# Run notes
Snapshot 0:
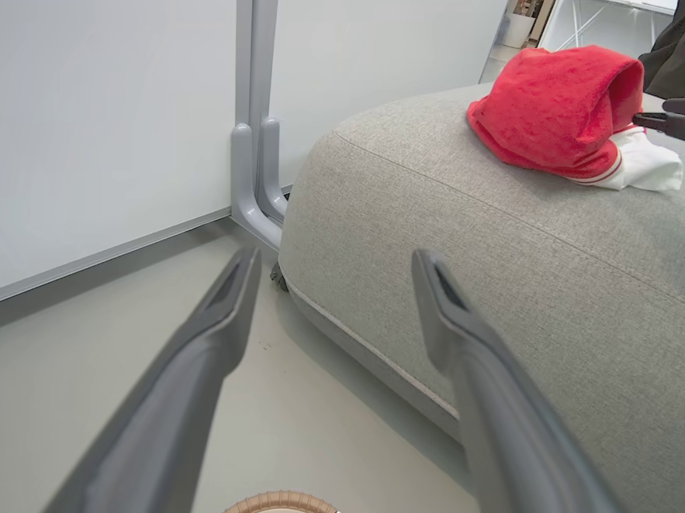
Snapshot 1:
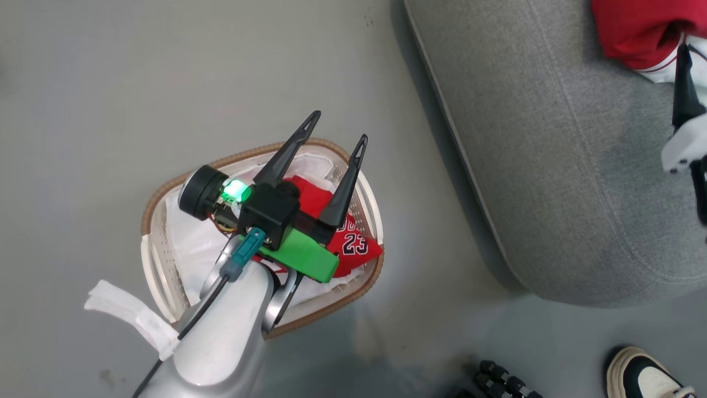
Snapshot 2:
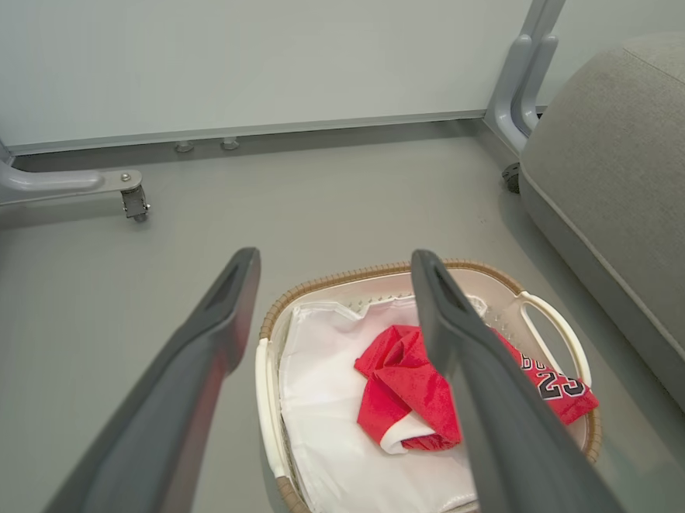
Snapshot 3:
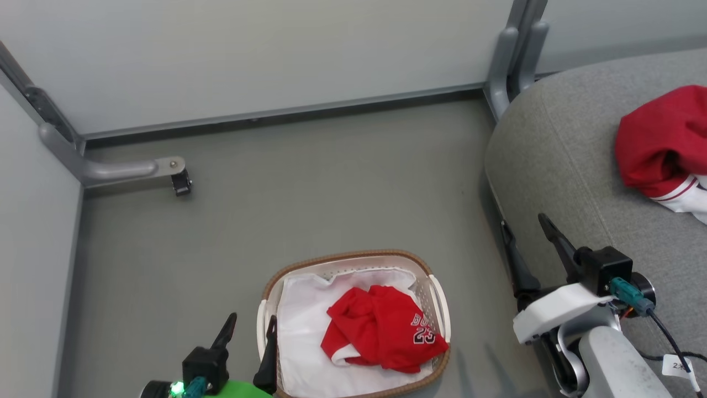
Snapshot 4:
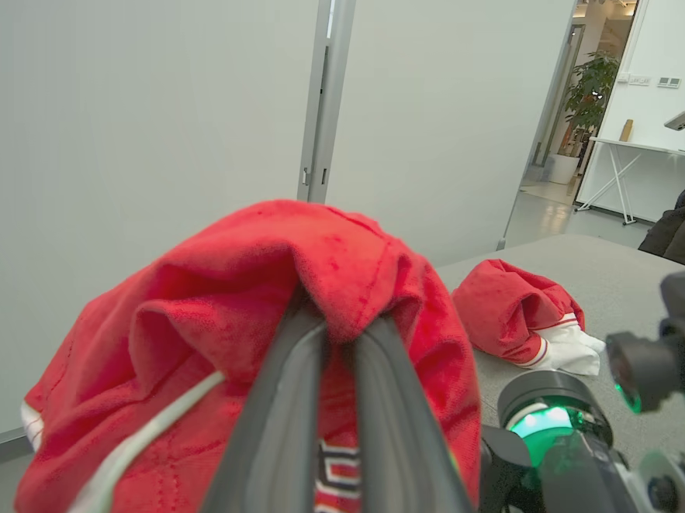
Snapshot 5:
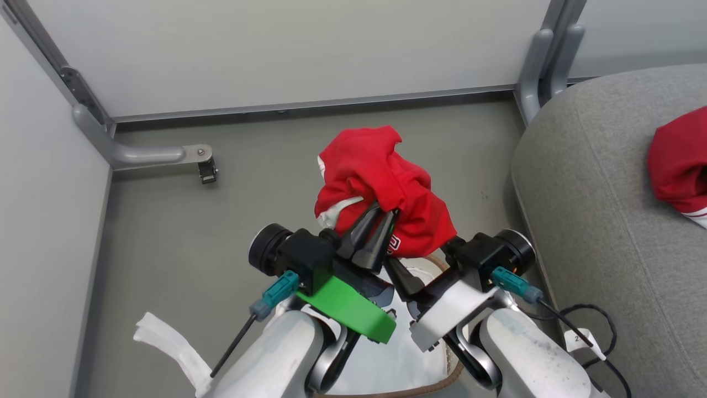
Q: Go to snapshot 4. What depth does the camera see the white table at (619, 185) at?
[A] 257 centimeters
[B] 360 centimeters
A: [B]
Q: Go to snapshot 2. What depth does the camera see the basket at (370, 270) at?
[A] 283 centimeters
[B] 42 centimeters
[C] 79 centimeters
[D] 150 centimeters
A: [B]
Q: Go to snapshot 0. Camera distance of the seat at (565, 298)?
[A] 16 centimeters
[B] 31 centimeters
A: [B]
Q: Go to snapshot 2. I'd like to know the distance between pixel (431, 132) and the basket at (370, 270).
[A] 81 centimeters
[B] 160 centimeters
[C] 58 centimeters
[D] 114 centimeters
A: [C]
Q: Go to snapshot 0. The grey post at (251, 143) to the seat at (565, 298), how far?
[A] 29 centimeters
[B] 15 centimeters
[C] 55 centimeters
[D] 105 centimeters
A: [C]
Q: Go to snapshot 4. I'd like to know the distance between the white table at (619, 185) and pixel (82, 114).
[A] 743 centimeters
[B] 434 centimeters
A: [B]
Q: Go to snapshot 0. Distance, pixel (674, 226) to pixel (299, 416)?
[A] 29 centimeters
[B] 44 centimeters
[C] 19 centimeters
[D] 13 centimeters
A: [B]
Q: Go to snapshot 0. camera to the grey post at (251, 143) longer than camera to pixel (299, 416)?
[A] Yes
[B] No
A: [A]
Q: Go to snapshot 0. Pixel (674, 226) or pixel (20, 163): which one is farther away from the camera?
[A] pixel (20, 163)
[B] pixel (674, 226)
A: [A]
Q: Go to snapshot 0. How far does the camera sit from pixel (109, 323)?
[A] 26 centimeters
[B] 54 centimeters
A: [B]
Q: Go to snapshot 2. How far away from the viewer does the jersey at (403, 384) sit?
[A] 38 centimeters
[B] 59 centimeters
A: [A]
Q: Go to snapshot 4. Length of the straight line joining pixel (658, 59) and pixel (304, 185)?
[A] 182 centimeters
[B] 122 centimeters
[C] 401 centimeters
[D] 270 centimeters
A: [C]
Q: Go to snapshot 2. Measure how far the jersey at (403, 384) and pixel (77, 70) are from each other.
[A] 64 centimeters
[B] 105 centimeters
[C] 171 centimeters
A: [A]
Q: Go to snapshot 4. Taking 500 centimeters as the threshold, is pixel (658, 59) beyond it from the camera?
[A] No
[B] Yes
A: [A]
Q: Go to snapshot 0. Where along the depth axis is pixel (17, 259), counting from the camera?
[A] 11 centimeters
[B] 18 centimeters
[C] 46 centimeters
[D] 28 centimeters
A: [C]
